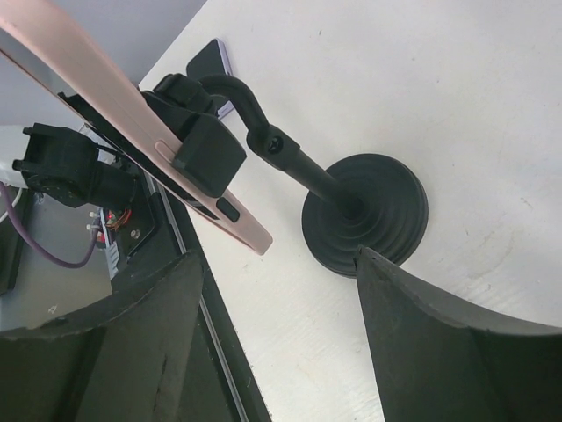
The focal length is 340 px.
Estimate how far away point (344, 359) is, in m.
0.279
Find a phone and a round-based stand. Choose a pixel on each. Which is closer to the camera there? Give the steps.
Phone: at (212, 61), depth ≈ 50.4 cm
Round-based stand: at (391, 224), depth ≈ 28.3 cm
Compare the depths: 28.3 < 50.4
Answer: round-based stand
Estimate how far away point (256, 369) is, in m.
0.321
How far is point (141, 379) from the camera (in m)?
0.086
